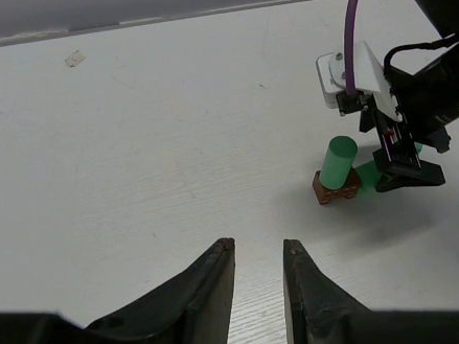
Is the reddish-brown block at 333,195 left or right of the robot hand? Right.
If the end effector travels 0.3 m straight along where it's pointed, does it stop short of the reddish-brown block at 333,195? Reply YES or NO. NO.
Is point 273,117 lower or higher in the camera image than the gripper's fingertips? Higher.
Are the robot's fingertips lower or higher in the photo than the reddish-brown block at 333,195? Lower.
